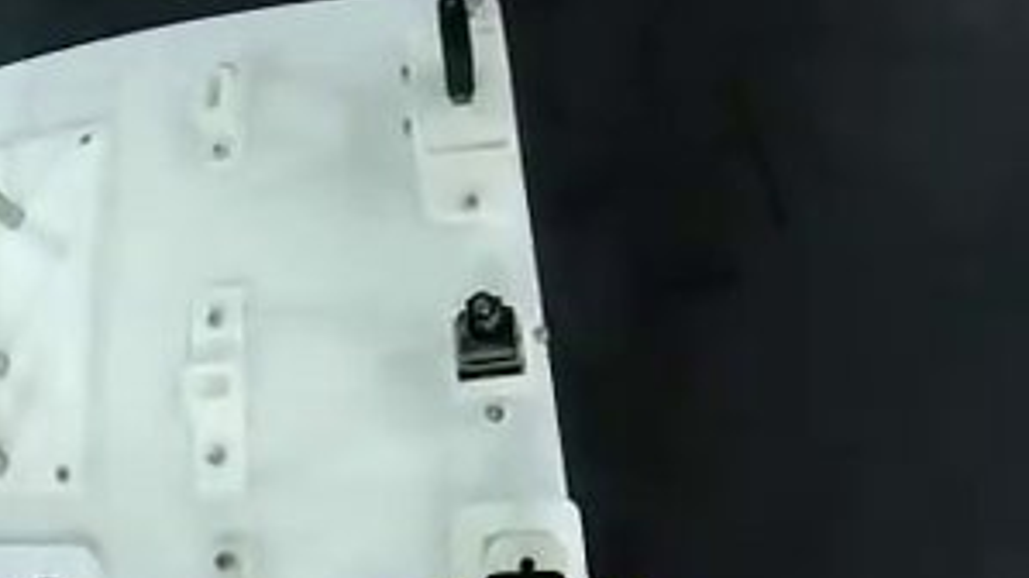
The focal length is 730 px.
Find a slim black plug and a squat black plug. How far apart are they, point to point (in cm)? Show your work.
Slim black plug: at (462, 49), depth ≈ 18.2 cm
Squat black plug: at (490, 335), depth ≈ 18.2 cm
Offset in the image plane ≈ 7.6 cm
Depth offset = 18.2 - 18.2 = 0.0 cm
Distance = √(offset in the image plane² + depth offset²) = √(7.6² + 0.0²) = 7.6 cm
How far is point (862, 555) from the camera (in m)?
0.20
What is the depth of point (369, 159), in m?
0.21
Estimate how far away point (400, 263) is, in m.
0.20
